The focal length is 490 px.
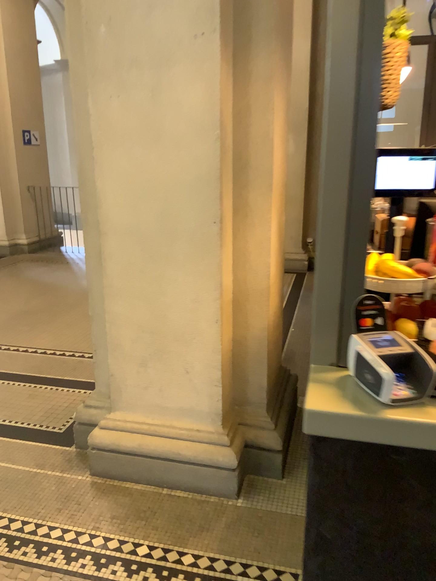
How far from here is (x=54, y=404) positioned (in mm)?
2938

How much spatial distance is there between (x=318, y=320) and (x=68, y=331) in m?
3.41

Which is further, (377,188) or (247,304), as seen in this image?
(247,304)

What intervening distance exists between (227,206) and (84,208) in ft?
2.27

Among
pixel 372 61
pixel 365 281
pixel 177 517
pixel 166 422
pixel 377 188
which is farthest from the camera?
pixel 166 422

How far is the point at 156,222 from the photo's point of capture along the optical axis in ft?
6.52

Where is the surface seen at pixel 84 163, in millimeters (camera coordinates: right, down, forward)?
(-611, -568, 2201)

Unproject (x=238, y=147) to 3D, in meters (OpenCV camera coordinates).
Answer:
(0.08, -0.58, 1.99)

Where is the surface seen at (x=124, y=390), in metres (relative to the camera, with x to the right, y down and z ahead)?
(-0.44, 0.47, 2.26)

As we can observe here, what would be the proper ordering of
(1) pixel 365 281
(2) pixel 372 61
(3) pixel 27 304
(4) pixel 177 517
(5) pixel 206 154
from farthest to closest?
(3) pixel 27 304 → (4) pixel 177 517 → (5) pixel 206 154 → (1) pixel 365 281 → (2) pixel 372 61

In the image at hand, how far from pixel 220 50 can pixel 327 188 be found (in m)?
1.06

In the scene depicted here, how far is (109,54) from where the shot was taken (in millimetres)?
1854

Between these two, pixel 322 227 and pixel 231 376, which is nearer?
pixel 322 227

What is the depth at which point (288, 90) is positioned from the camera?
1975 mm

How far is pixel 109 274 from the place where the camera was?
210 cm

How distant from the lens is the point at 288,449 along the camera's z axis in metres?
2.39

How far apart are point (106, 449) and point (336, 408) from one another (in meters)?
1.59

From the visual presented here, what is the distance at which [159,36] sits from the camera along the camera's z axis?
5.86 ft

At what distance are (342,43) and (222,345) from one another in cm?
141

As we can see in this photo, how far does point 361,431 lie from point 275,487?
145cm

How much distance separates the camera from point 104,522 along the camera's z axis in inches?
78.9

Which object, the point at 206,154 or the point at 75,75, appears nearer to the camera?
the point at 206,154

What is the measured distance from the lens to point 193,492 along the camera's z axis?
218 cm
